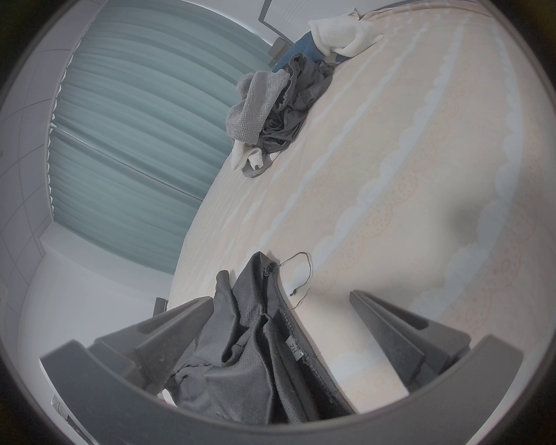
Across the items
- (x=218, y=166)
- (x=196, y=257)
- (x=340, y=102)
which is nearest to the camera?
(x=340, y=102)

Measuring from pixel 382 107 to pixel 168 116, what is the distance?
1.659 meters

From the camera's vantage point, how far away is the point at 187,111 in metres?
1.039

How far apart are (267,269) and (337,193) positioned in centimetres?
9.7

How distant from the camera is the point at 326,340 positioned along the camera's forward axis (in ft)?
0.270

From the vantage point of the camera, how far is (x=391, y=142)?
95 mm

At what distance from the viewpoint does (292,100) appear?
0.220 metres

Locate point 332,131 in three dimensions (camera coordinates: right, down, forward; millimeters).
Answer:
(67, -113, 162)

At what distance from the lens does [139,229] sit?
1.554 metres

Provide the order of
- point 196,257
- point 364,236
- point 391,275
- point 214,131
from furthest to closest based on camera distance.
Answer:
point 214,131 > point 196,257 > point 364,236 > point 391,275

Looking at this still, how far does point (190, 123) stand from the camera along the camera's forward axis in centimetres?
111.6

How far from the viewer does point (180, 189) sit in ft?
4.786

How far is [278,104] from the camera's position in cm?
21.3

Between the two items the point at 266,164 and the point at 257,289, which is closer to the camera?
the point at 257,289

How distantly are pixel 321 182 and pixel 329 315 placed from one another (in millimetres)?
118

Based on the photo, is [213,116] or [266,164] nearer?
[266,164]

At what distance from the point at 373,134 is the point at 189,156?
1631 mm

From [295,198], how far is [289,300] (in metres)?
0.107

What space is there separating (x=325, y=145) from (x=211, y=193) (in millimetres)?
897

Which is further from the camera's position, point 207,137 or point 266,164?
point 207,137

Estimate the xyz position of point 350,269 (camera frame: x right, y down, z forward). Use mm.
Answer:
(48, 31, 91)

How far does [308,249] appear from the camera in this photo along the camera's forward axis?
127mm

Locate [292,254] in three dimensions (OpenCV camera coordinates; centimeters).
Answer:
(1.4, 3.0, 14.0)
